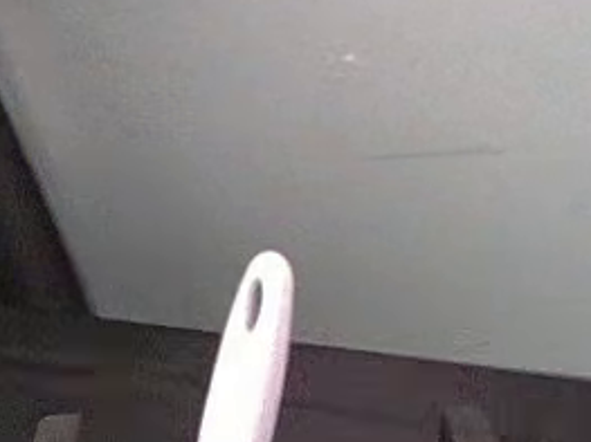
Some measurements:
**Question:** For this image, determine the depth of the spot at pixel (304, 95). Answer in cm. Answer in JSON.
**Answer:** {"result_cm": 74.3}

**Question:** From the camera, how far is the spot at pixel (416, 297) (cm)? Answer in JSON.
**Answer:** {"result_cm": 81.0}

**Question:** Distance of the spot at pixel (535, 169) relative to the spot at pixel (405, 63) (cm)? Answer in JSON.
**Answer:** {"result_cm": 12.5}

**Question:** hey which is further back, the spot at pixel (111, 54) or the spot at pixel (580, 5)
Answer in JSON.
**Answer:** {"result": "spot at pixel (111, 54)"}

**Question:** Estimate how far from the lens the spot at pixel (282, 167) is. Answer in cm. Answer in JSON.
**Answer:** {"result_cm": 79.8}

**Question:** How far is the spot at pixel (416, 297) to the spot at pixel (111, 54) (cm)? Answer in JSON.
**Answer:** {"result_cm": 35.8}

